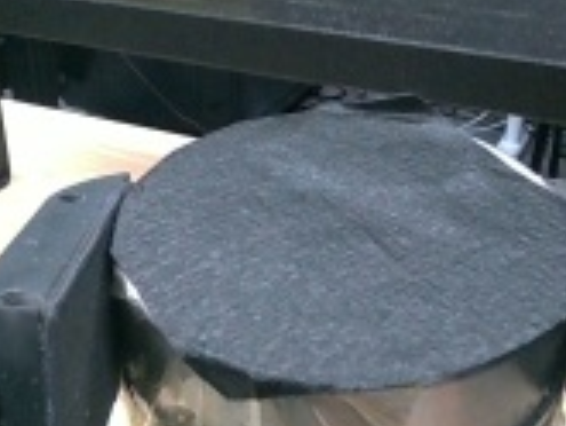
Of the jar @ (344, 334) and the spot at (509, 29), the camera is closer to the jar @ (344, 334).
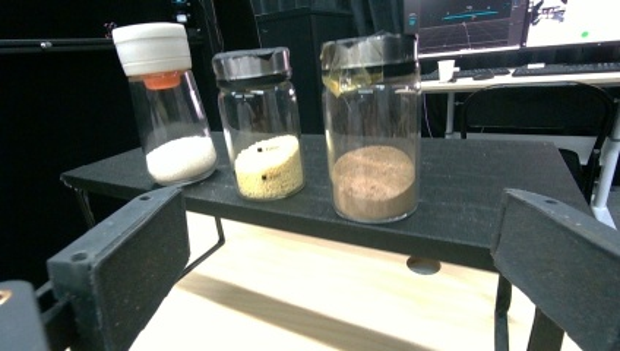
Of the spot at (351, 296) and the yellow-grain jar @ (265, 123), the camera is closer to the yellow-grain jar @ (265, 123).
